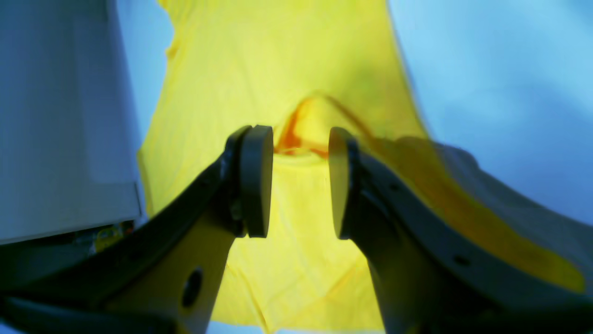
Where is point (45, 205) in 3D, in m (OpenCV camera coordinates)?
(-0.597, 0.091, 0.594)

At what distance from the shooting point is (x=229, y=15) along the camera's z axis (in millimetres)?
265

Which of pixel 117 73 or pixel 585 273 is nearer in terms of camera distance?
pixel 585 273

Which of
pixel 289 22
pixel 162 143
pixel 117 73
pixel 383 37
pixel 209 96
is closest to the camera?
pixel 383 37

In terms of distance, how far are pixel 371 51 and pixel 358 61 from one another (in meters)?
0.010

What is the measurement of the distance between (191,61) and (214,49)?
7.7cm

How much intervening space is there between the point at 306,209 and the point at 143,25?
1.819 feet

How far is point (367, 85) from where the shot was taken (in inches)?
6.14

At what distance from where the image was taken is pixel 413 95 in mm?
137

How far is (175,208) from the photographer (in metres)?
0.071

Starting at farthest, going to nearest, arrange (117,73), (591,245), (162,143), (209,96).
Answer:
(117,73) > (162,143) > (209,96) > (591,245)

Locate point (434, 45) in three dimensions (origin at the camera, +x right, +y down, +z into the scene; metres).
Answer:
(0.069, -0.061, 0.127)

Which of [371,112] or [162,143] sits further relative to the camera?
[162,143]

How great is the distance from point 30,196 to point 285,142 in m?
0.721

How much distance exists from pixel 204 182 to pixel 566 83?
13.8 cm

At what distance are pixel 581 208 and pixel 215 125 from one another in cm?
31.3

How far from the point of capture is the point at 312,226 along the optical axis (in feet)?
0.661

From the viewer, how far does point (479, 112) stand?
4.57 inches

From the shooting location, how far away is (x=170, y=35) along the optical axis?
40.5 centimetres

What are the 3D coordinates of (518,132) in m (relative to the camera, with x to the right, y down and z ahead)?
(0.094, -0.015, 0.107)

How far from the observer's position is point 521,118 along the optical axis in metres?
0.105

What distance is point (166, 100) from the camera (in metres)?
0.458

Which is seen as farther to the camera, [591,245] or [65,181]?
[65,181]
